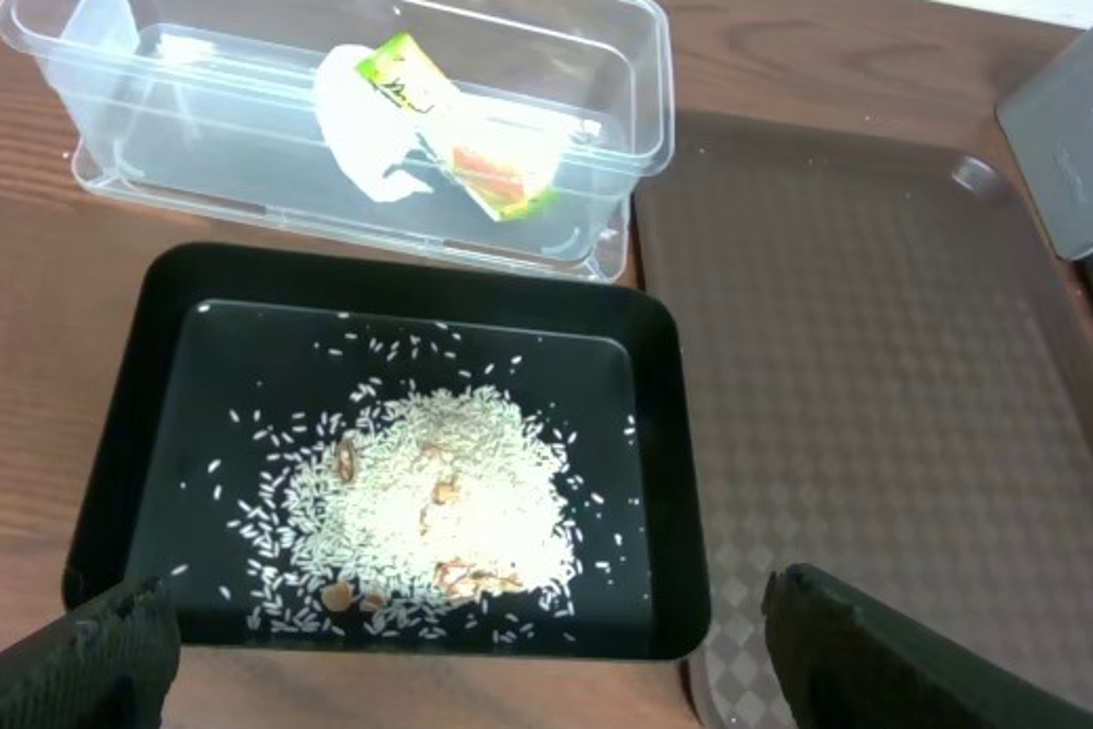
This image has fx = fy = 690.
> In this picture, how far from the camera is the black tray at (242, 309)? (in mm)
368 millimeters
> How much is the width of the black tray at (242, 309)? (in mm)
189 millimeters
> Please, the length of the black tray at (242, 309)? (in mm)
274 millimeters
